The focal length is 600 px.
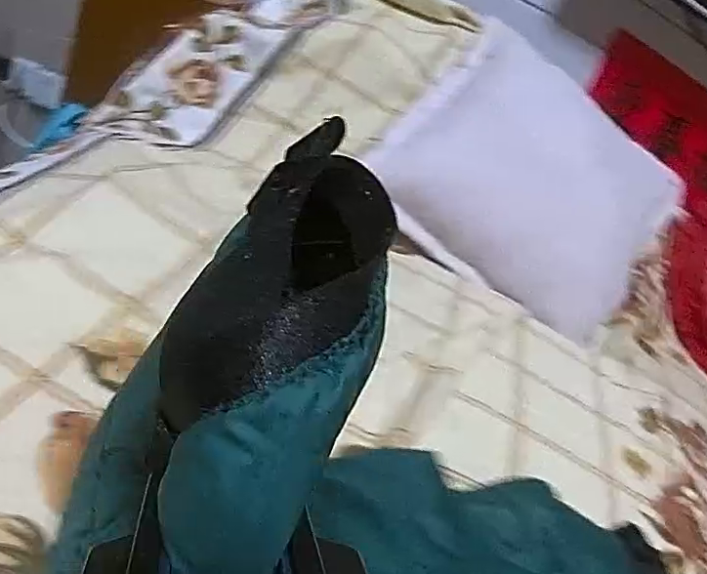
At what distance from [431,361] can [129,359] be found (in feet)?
0.79

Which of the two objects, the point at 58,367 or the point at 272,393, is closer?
the point at 272,393

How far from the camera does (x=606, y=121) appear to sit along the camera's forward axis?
0.82 m

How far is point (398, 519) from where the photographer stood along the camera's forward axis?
0.844ft

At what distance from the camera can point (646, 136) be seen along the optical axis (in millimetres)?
1029

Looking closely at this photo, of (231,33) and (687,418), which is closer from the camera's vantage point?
(687,418)

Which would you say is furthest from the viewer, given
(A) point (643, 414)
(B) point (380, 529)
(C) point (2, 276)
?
(A) point (643, 414)

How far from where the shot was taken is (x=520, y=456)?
1.504ft

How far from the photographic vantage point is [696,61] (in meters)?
0.95

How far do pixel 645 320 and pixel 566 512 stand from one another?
69.6cm

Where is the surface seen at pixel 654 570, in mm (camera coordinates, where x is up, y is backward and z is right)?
(-193, -368, 233)

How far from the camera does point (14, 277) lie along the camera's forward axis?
0.36m

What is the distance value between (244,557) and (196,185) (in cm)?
52.3

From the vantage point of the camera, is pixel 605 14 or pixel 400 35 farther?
pixel 605 14

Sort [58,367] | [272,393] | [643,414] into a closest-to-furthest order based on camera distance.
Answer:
1. [272,393]
2. [58,367]
3. [643,414]

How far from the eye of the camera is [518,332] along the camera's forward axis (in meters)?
0.64

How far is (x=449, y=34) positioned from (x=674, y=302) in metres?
0.62

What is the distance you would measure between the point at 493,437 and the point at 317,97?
523 mm

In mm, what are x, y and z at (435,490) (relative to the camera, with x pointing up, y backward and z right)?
(-96, -278, 42)

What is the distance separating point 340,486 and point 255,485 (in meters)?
0.19

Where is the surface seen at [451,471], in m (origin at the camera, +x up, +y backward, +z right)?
(-0.126, -0.407, 0.072)

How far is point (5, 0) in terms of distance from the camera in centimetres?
109.4

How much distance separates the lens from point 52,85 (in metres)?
1.15
